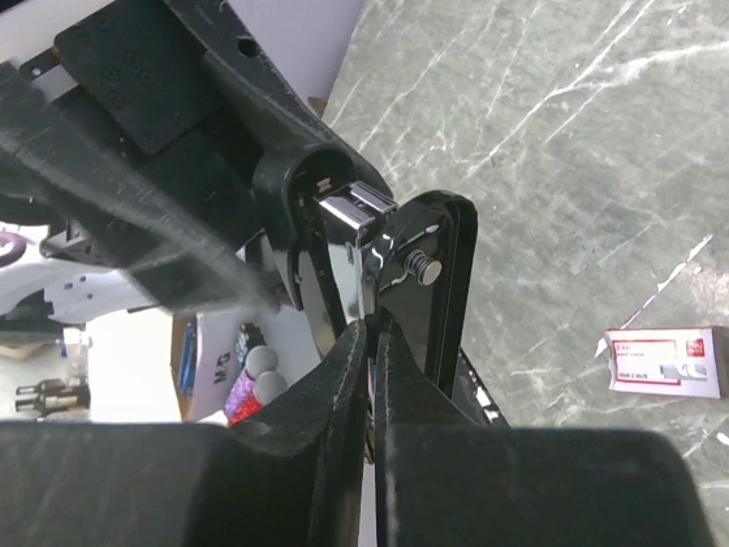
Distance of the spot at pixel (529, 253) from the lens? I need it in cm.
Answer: 39.9 cm
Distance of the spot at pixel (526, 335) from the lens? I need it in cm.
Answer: 39.9 cm
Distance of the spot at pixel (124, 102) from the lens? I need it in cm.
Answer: 19.0 cm
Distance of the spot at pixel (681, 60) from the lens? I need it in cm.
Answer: 29.8 cm
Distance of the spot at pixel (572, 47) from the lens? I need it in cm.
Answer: 36.6 cm
